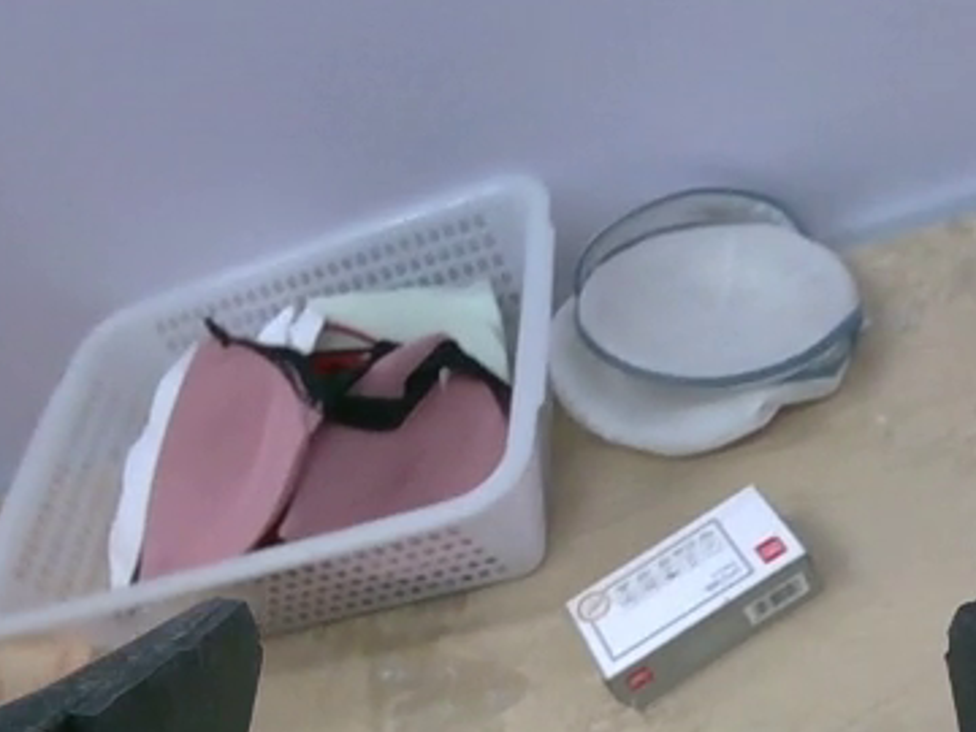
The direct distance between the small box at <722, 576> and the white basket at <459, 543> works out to 135 mm.
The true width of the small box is 61 mm.
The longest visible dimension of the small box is 110 mm.
